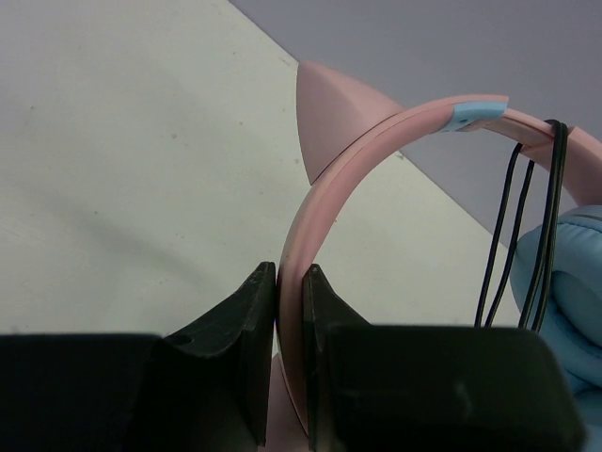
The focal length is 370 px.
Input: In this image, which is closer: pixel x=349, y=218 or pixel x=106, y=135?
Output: The closer one is pixel x=106, y=135.
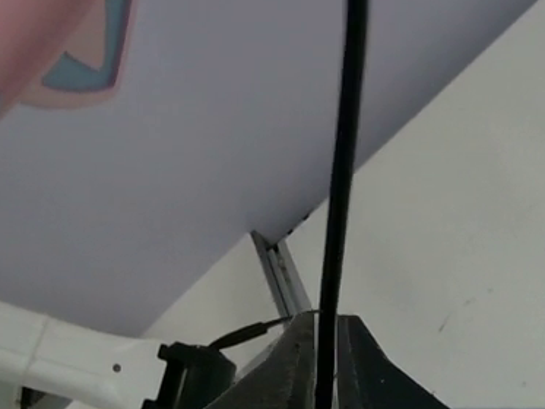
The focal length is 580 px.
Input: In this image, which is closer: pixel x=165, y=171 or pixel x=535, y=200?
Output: The closer one is pixel x=535, y=200.
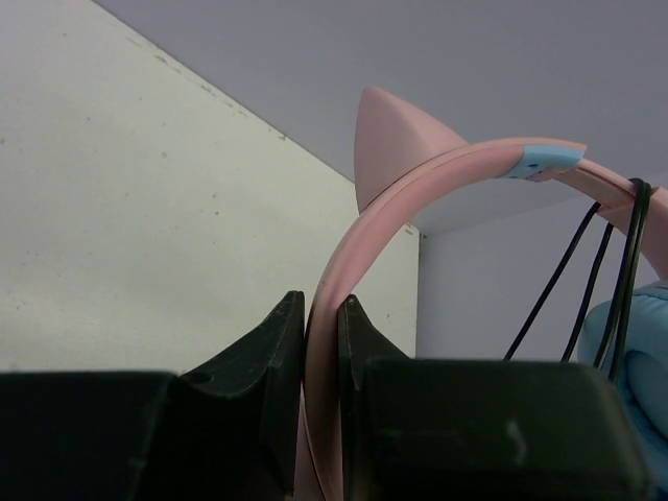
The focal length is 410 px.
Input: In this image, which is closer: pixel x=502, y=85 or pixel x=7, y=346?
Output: The closer one is pixel x=7, y=346.
